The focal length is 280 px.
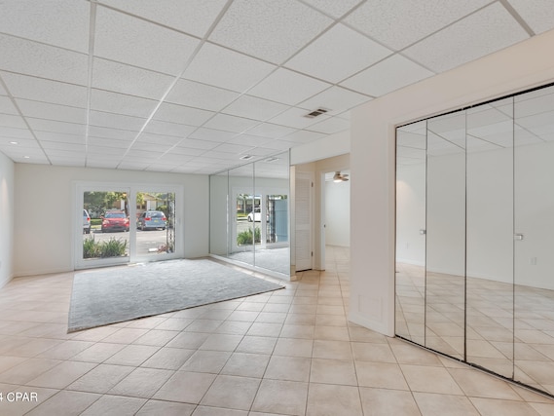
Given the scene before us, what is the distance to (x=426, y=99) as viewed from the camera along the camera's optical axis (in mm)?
2683

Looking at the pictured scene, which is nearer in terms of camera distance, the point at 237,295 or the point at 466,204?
the point at 466,204

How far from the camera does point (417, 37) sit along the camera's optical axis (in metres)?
1.92

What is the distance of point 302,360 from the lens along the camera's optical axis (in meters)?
2.56

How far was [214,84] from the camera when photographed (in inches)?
102

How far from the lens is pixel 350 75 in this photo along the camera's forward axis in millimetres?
2469

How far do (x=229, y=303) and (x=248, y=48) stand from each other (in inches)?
137

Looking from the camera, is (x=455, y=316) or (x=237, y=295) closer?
(x=455, y=316)

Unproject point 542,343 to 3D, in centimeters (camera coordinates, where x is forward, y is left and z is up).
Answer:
(275, -266, -135)

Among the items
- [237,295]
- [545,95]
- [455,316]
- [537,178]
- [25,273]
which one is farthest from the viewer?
[25,273]

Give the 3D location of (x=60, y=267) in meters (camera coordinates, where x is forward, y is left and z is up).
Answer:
(6.68, 5.19, -1.42)

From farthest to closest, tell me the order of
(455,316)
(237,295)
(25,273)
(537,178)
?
1. (25,273)
2. (237,295)
3. (455,316)
4. (537,178)

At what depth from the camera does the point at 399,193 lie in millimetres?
3053

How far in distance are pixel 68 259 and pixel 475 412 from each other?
8.06m

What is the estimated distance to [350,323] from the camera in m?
3.39

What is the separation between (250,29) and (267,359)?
2704 millimetres

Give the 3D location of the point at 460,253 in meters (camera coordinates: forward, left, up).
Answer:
(3.00, -1.99, -0.50)

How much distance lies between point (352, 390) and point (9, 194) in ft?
24.1

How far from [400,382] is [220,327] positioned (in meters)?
2.01

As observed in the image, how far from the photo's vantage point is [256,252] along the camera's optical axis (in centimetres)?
757

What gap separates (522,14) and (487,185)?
6.82 feet

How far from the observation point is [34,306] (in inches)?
164
